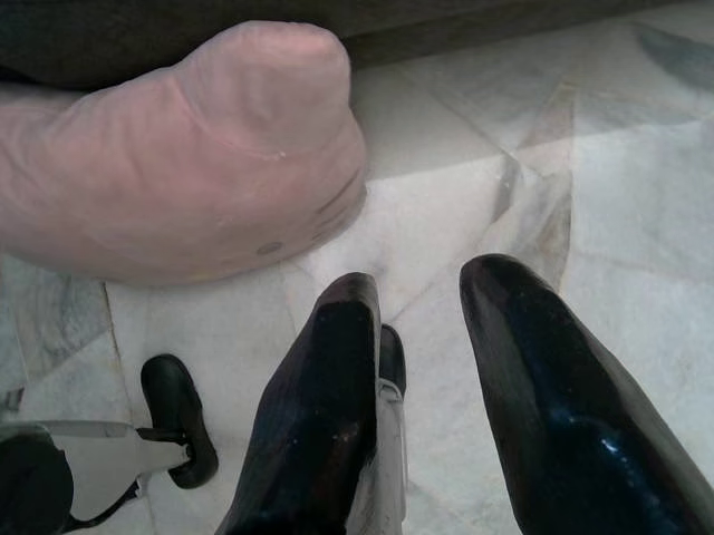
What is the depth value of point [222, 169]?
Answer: ~0.394 meters.
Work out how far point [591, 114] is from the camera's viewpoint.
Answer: ~0.666 meters.
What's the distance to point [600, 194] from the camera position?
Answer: ~0.660 meters.
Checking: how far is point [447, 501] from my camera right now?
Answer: ~0.611 meters.
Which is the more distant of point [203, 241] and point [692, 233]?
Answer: Point [692, 233].
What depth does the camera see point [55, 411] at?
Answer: ~0.659 meters.
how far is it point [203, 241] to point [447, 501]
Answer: ~0.480 meters.
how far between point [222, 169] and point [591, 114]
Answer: ~0.563 meters.
